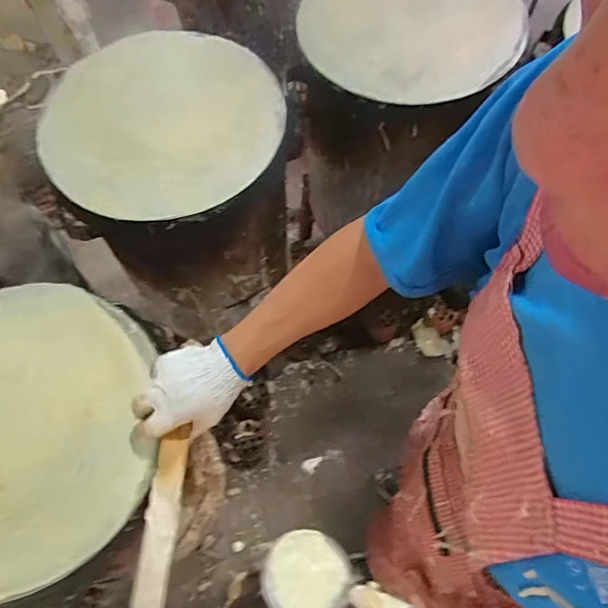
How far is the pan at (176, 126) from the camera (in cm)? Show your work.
Edge pixels: (36, 128), (286, 128)
Actual span ≈ 39.7 cm
Span in the image = 286 − 36 = 250 px
Focal length ≈ 510 px
Distance from the camera = focal length × actual span / span in the image = 510 × 39.7 / 250 = 81.0 cm
